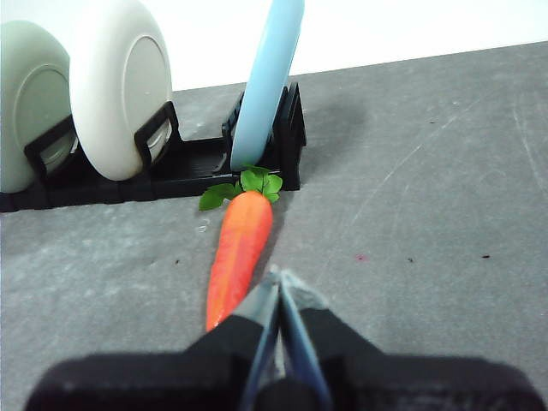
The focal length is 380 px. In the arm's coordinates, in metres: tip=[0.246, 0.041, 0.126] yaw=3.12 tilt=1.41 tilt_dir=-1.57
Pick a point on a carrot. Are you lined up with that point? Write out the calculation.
Carrot: pixel (246, 227)
Going straight down, the gripper lands: below the picture
Offset right in the picture: about -0.038 m
Offset up in the picture: about 0.157 m
Picture right, in the arm's axes = (cos(yaw), sin(yaw)) = (cos(3.12), sin(3.12)) = (-1.000, 0.022)
Picture up, in the arm's axes = (-sin(yaw), cos(yaw)) = (-0.022, -1.000)
Move = offset right * picture right + offset up * picture up = -0.038 * (-1.000, 0.022) + 0.157 * (-0.022, -1.000) = (0.035, -0.158) m
Target = tip + move = (0.246, 0.041) + (0.035, -0.158) = (0.281, -0.117) m
Length of the move = sqrt(0.035^2 + (-0.158)^2) = 0.162 m
Lined up (within 0.02 m)? 0.162 >= 0.02, so no
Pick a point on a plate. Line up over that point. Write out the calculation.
Plate: pixel (269, 76)
Going straight down, the gripper lands: below the picture
Offset right in the picture: about -0.008 m
Offset up in the picture: about 0.229 m
Picture right, in the arm's axes = (cos(yaw), sin(yaw)) = (cos(3.12), sin(3.12)) = (-1.000, 0.022)
Picture up, in the arm's axes = (-sin(yaw), cos(yaw)) = (-0.022, -1.000)
Move = offset right * picture right + offset up * picture up = -0.008 * (-1.000, 0.022) + 0.229 * (-0.022, -1.000) = (0.003, -0.229) m
Target = tip + move = (0.246, 0.041) + (0.003, -0.229) = (0.249, -0.188) m
Length of the move = sqrt(0.003^2 + (-0.229)^2) = 0.229 m
Lined up before moving (within 0.02 m)? 0.229 >= 0.02, so no
